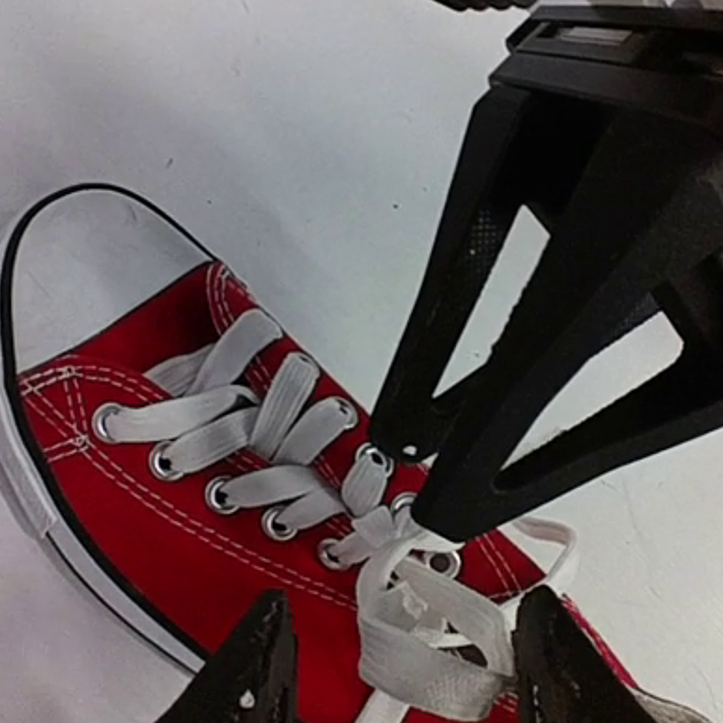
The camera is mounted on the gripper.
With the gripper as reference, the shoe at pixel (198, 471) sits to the left.
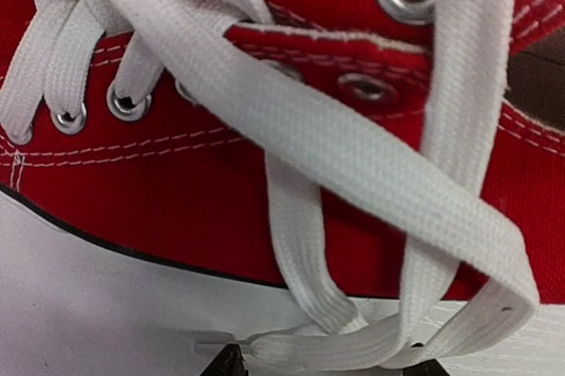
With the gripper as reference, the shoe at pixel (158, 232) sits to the left.
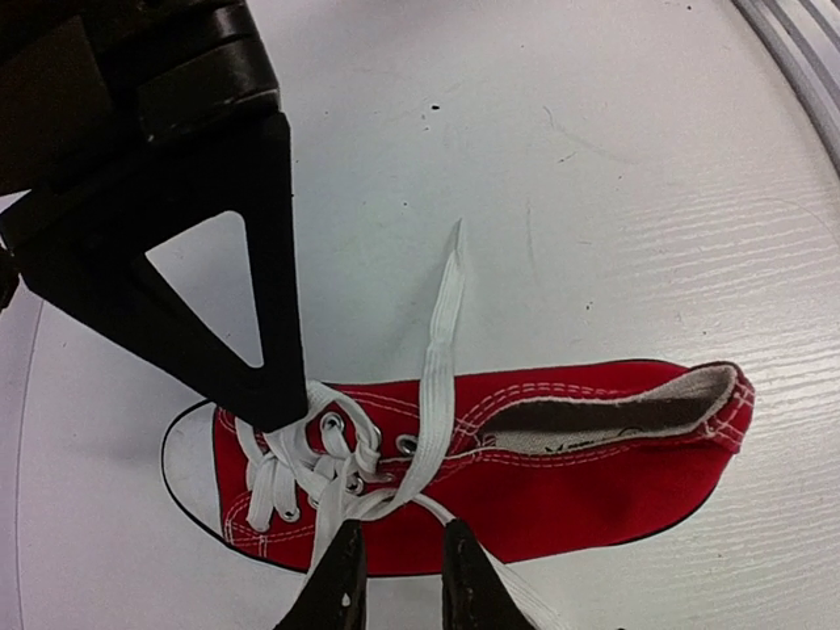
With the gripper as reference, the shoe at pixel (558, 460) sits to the right.
